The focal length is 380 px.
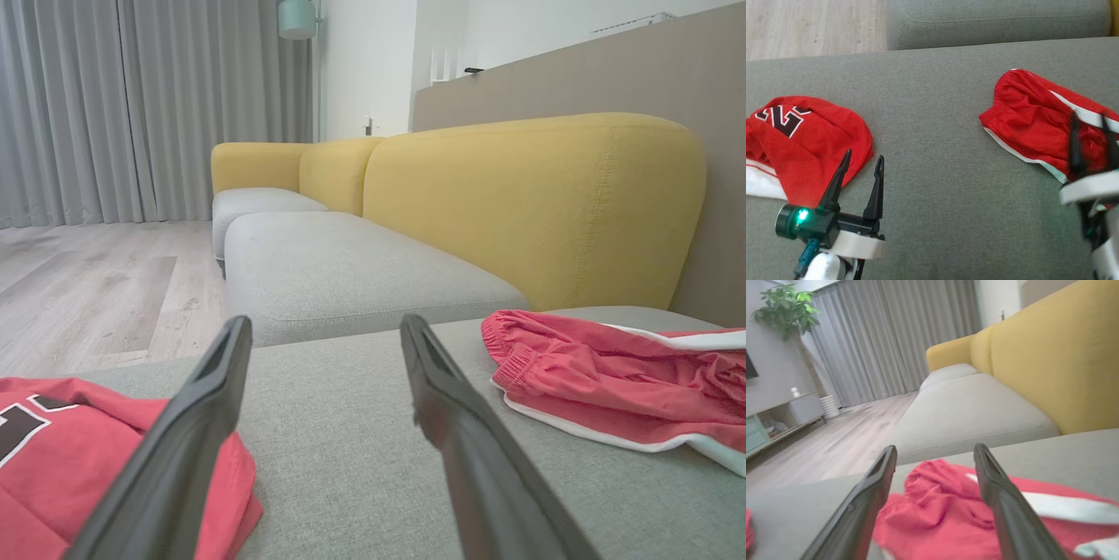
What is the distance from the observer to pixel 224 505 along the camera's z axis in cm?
19.3

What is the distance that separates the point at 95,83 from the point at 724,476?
384.4 centimetres

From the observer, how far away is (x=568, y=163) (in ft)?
2.547

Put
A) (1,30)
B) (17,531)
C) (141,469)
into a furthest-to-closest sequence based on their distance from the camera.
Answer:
(1,30) → (17,531) → (141,469)

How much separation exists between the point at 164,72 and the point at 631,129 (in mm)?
3387

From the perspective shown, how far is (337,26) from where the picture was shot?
8.982 ft

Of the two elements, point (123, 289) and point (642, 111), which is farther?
point (123, 289)

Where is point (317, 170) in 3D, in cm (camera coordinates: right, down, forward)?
(-33.0, -65.0, 225.6)

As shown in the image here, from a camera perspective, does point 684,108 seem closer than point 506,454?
No

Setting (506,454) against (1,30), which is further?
(1,30)

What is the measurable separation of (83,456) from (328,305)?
1.536 feet

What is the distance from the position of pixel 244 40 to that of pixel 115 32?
0.988m

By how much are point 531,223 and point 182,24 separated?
11.048 feet

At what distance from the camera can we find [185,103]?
3059mm

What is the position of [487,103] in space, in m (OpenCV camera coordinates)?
(0.402, -0.629, 1.438)

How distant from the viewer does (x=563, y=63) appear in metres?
1.138

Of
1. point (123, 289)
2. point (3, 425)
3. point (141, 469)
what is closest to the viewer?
point (141, 469)

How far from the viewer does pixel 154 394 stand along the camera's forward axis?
31.8 centimetres

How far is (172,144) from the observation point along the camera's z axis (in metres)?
3.094

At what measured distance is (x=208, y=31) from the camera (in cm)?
298.9

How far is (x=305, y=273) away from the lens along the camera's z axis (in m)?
0.743

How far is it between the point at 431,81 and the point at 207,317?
4.820 ft

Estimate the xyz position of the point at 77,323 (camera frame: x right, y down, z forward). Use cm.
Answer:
(-106.3, 15.3, 122.8)
